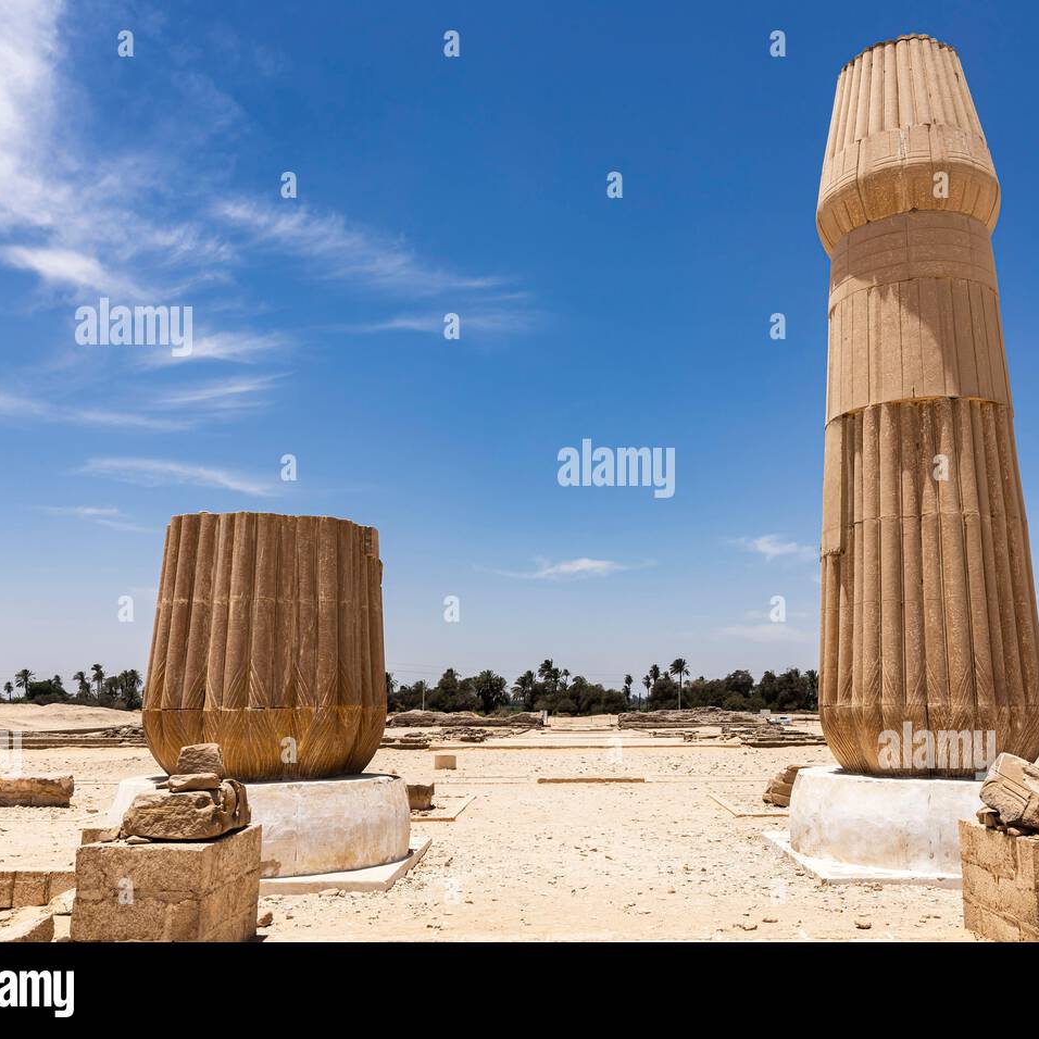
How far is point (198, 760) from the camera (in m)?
6.094
